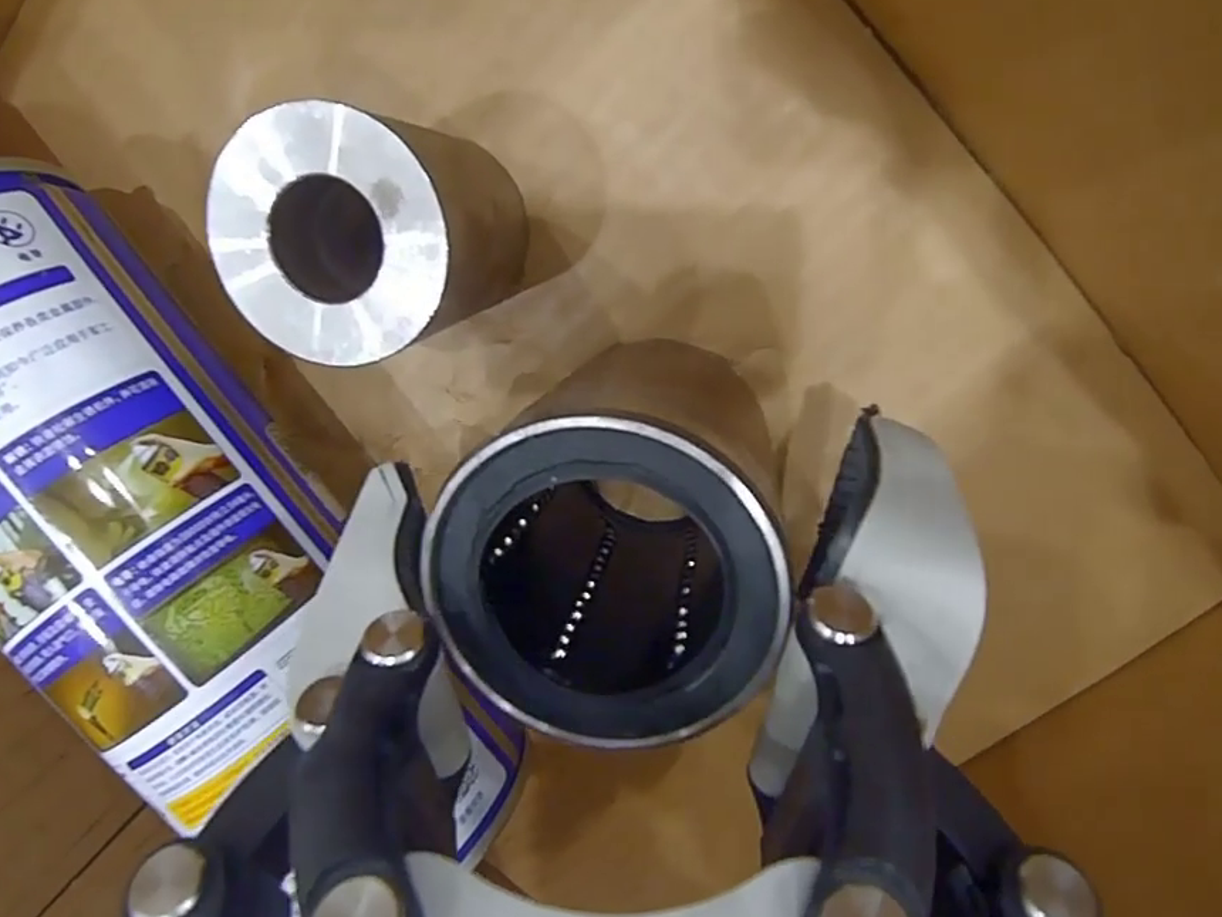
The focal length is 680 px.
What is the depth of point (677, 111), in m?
0.132
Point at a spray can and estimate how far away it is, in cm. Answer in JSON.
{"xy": [12, 427], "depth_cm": 10.5}
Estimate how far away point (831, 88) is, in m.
0.128
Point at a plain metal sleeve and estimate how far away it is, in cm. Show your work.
Location: (350, 231)
Edge pixels: (326, 364), (395, 119)
Size in the image = √((395 - 326)² + (364 - 119)²) = 255 px
Actual size ≈ 3.7 cm
Distance from the camera = focal length × actual size / size in the image = 680 × 3.7 / 255 = 9.9 cm
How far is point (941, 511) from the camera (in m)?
0.097
